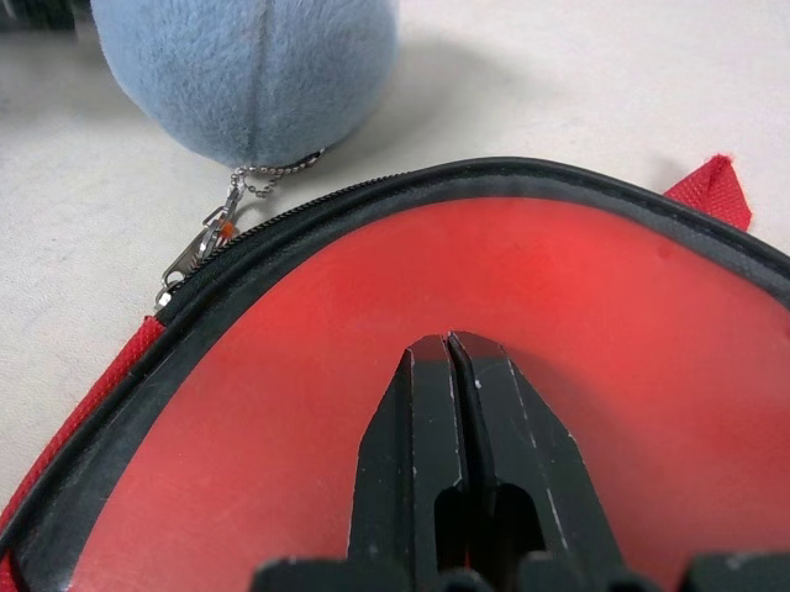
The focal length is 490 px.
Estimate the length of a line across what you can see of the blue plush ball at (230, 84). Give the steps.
Real size ≈ 6.8 cm
Opposite edges: (117, 84), (384, 84)
Size in the image = 384 − 117 = 267 px
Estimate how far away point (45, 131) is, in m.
0.167
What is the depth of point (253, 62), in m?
0.108
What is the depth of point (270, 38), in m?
0.106
